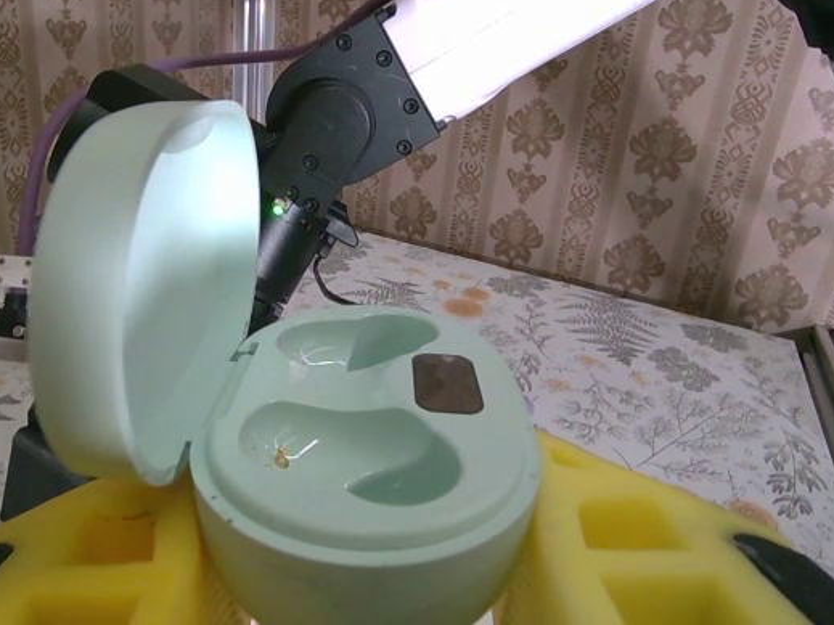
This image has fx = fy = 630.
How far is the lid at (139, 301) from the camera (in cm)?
6.2
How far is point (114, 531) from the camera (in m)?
0.065
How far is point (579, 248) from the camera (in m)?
0.755
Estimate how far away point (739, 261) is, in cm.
67.7
